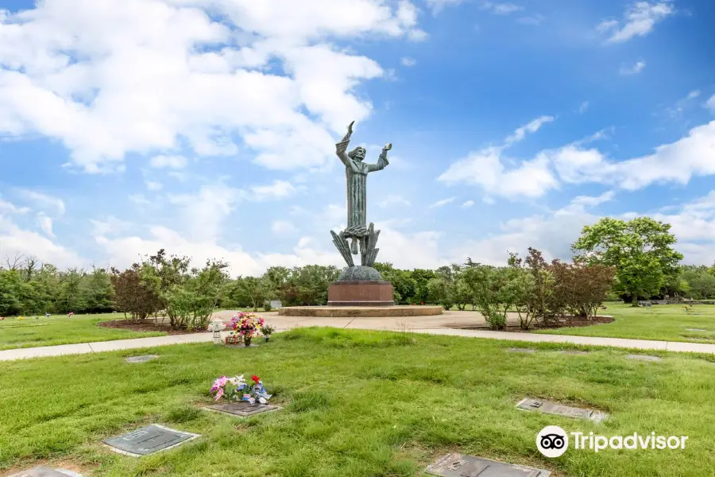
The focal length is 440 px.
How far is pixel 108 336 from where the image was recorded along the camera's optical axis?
1043 cm

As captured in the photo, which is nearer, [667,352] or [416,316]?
[667,352]

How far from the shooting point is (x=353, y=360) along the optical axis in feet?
21.7

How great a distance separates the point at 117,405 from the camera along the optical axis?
14.4ft

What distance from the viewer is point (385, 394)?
15.0 ft

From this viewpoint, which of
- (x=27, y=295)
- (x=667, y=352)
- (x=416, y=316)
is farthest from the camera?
(x=27, y=295)

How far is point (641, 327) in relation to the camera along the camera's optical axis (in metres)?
12.5

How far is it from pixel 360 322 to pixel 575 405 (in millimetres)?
10572

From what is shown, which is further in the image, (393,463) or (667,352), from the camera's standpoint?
(667,352)

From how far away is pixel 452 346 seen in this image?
8.20 meters

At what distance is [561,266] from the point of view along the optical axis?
1388cm

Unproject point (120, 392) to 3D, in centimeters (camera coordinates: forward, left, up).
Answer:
(483, 262, -170)

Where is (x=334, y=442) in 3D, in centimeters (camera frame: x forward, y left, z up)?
(327, 17, -153)

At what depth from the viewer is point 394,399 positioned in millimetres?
4445

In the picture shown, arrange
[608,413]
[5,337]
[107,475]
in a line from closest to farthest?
[107,475] < [608,413] < [5,337]

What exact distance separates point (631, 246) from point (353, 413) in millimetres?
37289

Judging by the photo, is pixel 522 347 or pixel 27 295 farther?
pixel 27 295

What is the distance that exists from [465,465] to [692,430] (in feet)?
6.66

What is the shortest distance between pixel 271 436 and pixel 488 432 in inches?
67.5

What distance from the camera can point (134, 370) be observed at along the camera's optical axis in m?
6.01

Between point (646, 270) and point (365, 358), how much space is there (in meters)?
33.5

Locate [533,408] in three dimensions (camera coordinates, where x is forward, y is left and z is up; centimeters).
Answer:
(416, -167, -161)

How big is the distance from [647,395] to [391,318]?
1256cm
